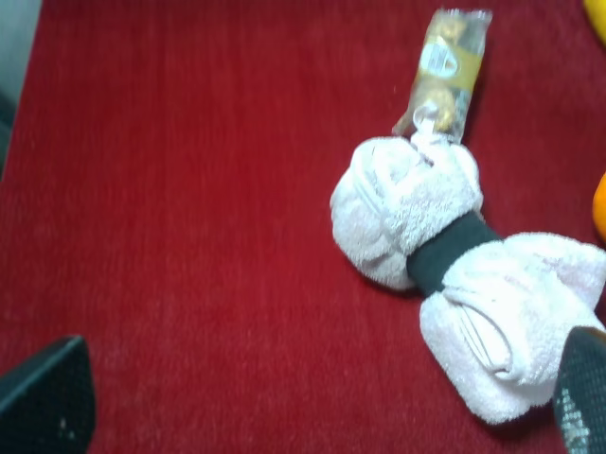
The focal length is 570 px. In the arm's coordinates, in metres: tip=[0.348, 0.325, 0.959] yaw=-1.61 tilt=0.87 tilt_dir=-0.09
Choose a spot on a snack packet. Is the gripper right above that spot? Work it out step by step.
Snack packet: at (455, 37)
Spot straight below the gripper: below the image
Error right in the image ~ 0.128 m
Error up in the image ~ 0.311 m
Image right, in the arm's axes = (cos(yaw), sin(yaw)) = (cos(-1.61), sin(-1.61)) = (-0.039, -0.999)
Image up, in the arm's axes = (-sin(yaw), cos(yaw)) = (0.999, -0.039)
Move = error right * image right + error up * image up = 0.128 * (-0.039, -0.999) + 0.311 * (0.999, -0.039) = (0.306, -0.140) m
New position = tip + move = (0.348, 0.325) + (0.306, -0.140) = (0.654, 0.185) m
Length of the move = sqrt(0.306**2 + (-0.140)**2) = 0.337 m
Lined up (within 0.02 m)? 0.337 >= 0.02, so no
